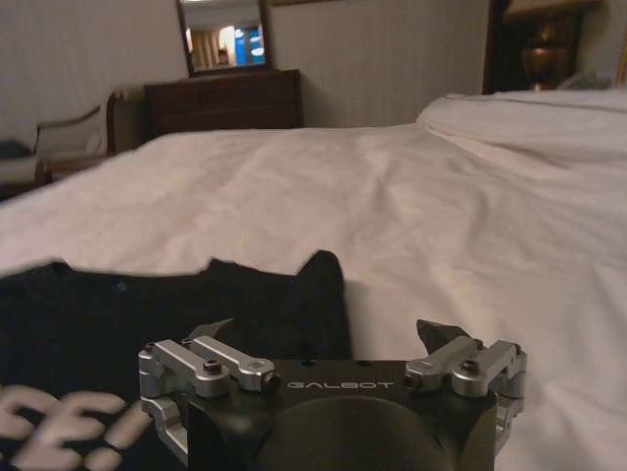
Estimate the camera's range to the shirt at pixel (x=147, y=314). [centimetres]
32.1 centimetres.
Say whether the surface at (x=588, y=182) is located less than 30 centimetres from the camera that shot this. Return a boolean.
False
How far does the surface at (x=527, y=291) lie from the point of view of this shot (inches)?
Estimated at 12.8 inches.
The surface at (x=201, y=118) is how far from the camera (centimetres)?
Roughly 274.6 centimetres from the viewpoint.
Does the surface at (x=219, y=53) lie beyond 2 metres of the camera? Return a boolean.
True
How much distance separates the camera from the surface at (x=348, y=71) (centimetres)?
I'd say 307.6 centimetres.
